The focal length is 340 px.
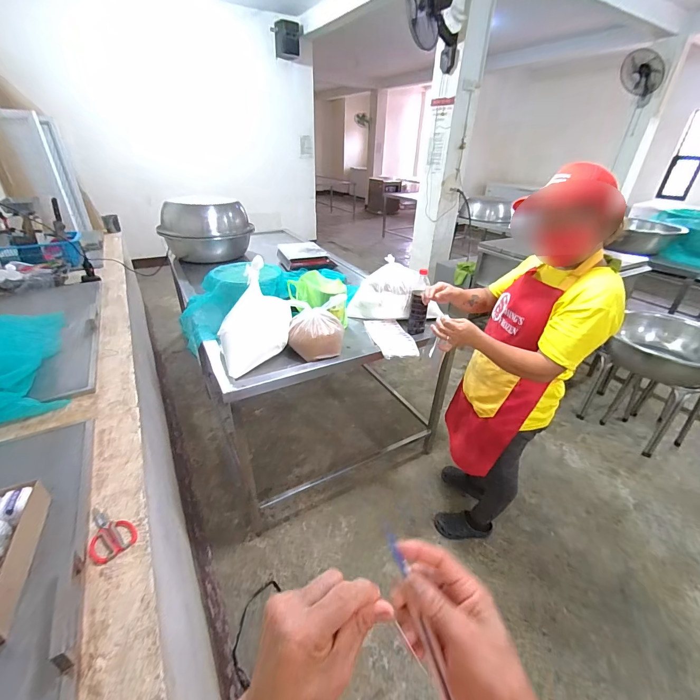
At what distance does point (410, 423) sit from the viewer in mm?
2063

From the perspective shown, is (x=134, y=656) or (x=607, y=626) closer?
(x=134, y=656)

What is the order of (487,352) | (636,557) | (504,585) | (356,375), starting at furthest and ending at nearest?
(356,375) → (636,557) → (504,585) → (487,352)

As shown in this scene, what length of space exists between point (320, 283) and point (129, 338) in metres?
0.843

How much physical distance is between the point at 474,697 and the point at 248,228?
2419 millimetres

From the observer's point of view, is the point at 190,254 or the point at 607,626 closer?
the point at 607,626

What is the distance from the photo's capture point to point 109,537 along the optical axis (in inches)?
27.75

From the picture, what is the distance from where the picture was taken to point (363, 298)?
1.550 meters

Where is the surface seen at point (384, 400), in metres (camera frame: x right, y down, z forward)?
(0.232, 0.344, 2.309)

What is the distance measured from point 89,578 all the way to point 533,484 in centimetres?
185.3

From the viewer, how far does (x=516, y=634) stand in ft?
4.021

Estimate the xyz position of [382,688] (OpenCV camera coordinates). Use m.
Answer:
(0.105, 1.081, 1.081)

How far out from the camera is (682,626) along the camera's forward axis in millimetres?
1279

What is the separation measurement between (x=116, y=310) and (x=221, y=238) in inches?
32.95

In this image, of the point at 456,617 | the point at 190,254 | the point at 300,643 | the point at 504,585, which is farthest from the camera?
the point at 190,254

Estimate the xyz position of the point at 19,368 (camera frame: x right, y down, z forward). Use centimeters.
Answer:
(-99.0, 5.5, 101.3)

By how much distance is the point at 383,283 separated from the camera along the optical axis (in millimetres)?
1461

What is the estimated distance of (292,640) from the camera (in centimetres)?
24.9

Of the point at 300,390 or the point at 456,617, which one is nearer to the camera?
the point at 456,617

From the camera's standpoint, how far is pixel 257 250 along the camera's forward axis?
248.0cm

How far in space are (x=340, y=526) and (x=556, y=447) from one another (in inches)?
54.20

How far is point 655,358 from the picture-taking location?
1.773 metres

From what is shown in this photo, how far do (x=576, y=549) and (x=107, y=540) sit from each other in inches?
69.63
